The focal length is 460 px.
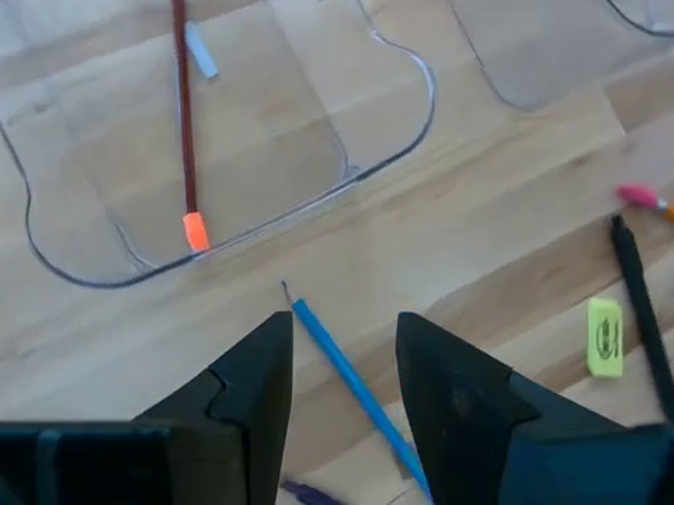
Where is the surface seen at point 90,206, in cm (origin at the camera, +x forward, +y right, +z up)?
(26.2, -14.7, 2.7)

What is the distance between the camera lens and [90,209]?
262 millimetres

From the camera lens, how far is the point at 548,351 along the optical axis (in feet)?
0.995

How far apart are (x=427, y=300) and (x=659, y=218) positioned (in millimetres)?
182

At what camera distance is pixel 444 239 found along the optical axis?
300 mm

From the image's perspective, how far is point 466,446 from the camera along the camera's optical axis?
0.236ft

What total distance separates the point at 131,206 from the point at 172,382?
0.351 ft

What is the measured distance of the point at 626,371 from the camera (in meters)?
0.312

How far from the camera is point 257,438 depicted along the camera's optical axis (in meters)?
0.062

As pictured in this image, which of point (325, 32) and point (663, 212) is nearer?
point (325, 32)

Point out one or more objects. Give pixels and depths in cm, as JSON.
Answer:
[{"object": "red pencil", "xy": [184, 118], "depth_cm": 27.7}]

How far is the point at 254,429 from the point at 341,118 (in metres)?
0.263

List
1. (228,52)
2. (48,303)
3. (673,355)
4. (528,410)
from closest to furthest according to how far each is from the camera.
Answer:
1. (528,410)
2. (48,303)
3. (228,52)
4. (673,355)

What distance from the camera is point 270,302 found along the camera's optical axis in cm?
27.5

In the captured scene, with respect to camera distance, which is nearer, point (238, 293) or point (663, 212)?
point (238, 293)

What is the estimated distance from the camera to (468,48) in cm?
32.1

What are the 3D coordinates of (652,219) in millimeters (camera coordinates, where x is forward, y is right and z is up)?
(330, 221, 23)

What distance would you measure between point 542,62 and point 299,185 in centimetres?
19.8
